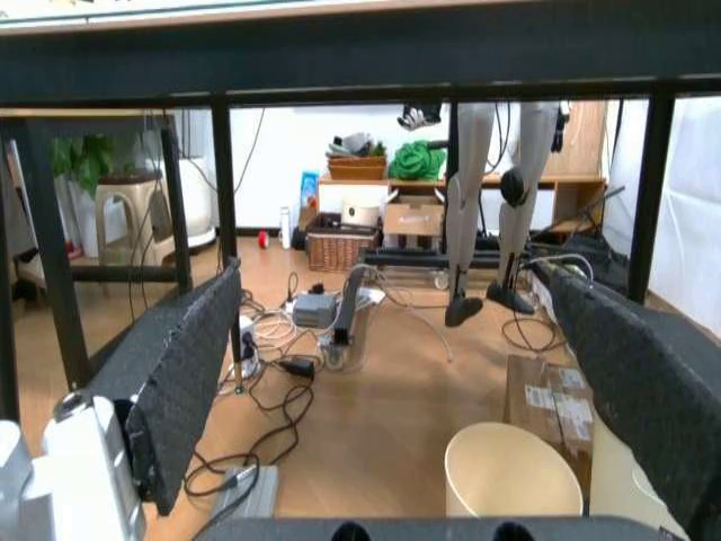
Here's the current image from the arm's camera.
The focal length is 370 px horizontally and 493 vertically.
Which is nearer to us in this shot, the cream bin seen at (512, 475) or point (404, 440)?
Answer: The cream bin seen at (512, 475), by the look of it.
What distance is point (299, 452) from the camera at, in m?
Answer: I'd estimate 1.075 metres.
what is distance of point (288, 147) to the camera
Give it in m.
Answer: It's about 2.750 metres away.
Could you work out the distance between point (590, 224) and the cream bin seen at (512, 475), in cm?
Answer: approx 203.9 centimetres
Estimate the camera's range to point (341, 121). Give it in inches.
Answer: 104.8 inches, roughly.
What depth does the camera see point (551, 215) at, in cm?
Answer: I'd estimate 235.0 centimetres.
